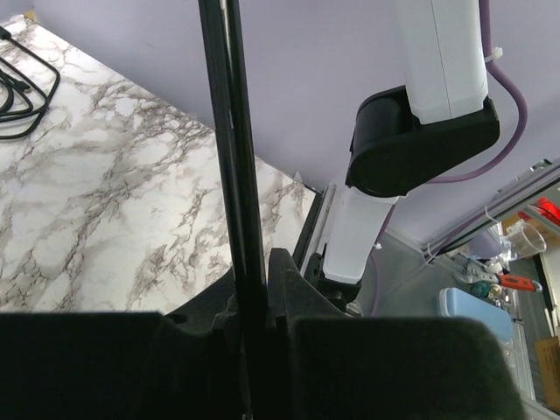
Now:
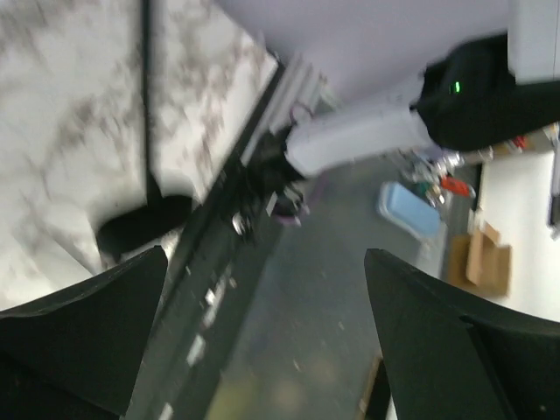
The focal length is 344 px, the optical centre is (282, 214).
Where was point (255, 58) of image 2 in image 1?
[295, 194]
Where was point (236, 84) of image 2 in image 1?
[282, 217]
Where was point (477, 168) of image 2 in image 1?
[535, 261]
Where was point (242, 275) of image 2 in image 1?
hidden
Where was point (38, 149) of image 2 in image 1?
[121, 297]
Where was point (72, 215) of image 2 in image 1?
hidden
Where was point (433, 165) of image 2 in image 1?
[486, 264]
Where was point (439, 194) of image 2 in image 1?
[502, 293]
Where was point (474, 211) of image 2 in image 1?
[551, 310]
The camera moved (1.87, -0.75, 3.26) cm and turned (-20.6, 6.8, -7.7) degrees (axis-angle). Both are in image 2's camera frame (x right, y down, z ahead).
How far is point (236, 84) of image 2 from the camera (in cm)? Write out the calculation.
Same point in image 1: (282, 217)
Lens distortion: small
With the camera's turn undone = (282, 217) rotated by (20.6, -6.8, 7.7) degrees = (248, 85)
Disparity in x = 248 - 236 = 12 px
Pixels from centre = 248 - 282 = -34 px
Depth = (focal length * move right - pixels from centre * move ahead) / disparity = (344 * 1.87 - (-34) * 3.26) / 12 = (643.28 - (-110.84)) / 12 = 754.12 / 12 = 62.8 cm
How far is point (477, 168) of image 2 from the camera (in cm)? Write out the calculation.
Same point in image 1: (535, 261)
Lens distortion: small
With the camera's turn undone = (535, 261) rotated by (20.6, -6.8, 7.7) degrees = (477, 166)
Disparity in y = 166 - 168 = -2 px, too small to triangulate
Estimated depth: about 277.9 cm
